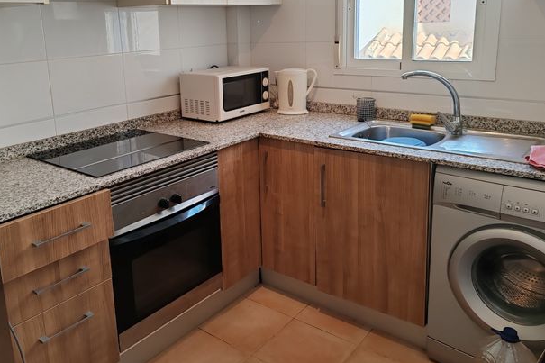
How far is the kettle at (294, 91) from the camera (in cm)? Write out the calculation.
Edges: (297, 67), (297, 115)
Real size ~ 27.0 cm
Size in the image = 115 - 67 = 48 px
Focal length ~ 500 px
Distance = focal length * real size / size in the image = 500 * 27.0 / 48 = 281.2 cm
